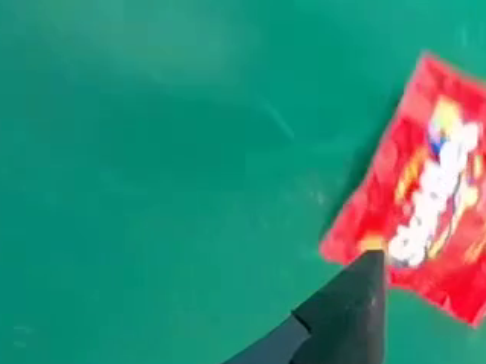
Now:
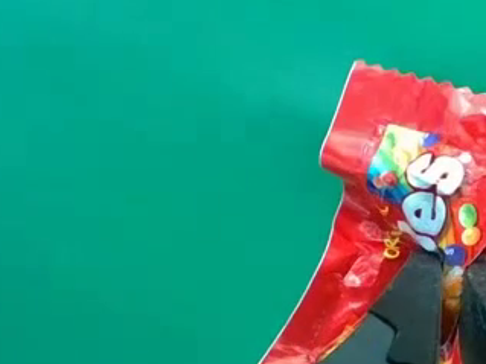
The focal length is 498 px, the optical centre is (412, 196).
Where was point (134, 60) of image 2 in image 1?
out of view
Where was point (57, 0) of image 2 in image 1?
out of view
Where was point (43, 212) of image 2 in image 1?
out of view
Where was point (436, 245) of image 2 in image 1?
moved
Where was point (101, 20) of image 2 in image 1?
out of view
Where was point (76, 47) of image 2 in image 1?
out of view
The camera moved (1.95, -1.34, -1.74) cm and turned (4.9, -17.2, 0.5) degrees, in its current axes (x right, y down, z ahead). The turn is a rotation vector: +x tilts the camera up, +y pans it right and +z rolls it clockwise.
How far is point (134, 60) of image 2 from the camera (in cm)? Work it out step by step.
In image 1: out of view, so can't triangulate
Depth by eye ≈ 19.3 cm
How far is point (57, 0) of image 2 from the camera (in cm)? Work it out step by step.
In image 1: out of view, so can't triangulate
Depth by eye ≈ 19.1 cm
